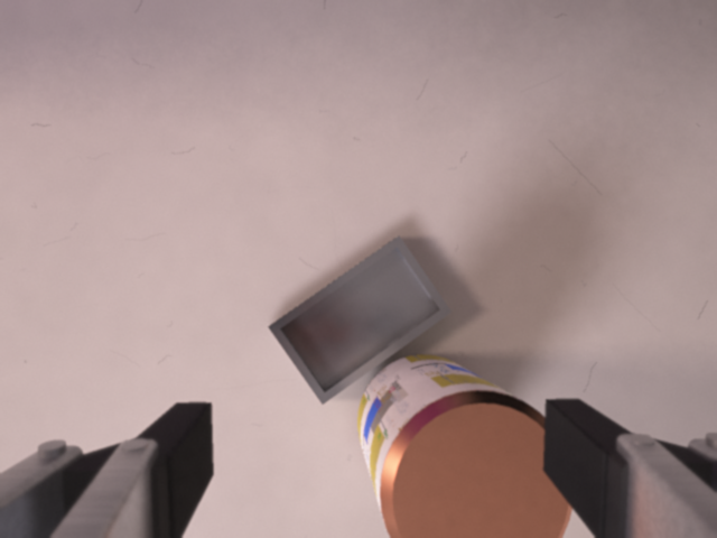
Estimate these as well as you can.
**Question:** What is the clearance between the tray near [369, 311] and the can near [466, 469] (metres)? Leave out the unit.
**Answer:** 0.005

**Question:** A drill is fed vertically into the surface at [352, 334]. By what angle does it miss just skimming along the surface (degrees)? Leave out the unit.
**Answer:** 90

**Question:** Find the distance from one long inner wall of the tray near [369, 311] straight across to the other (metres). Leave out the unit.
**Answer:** 0.042

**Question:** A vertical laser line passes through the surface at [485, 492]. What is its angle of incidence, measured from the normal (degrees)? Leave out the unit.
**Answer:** 0

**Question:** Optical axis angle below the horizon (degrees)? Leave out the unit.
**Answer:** 85

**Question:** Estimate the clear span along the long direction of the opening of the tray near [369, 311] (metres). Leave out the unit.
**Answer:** 0.077

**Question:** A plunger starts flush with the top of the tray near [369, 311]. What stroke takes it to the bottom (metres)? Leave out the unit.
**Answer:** 0.008

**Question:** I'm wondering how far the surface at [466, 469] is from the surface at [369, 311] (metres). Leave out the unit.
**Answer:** 0.120

